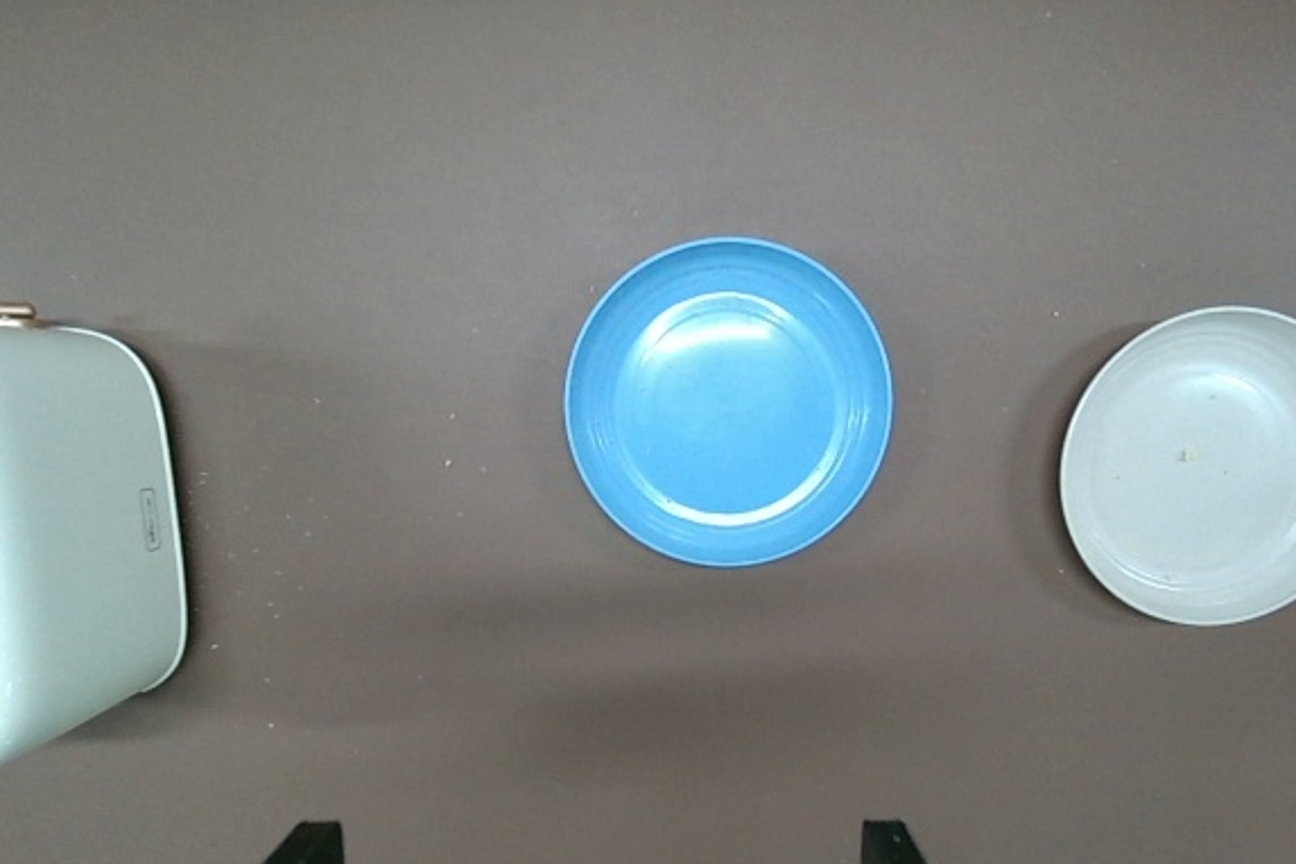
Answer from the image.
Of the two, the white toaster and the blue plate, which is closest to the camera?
The white toaster.
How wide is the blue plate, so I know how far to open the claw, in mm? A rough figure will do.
Approx. 198mm.
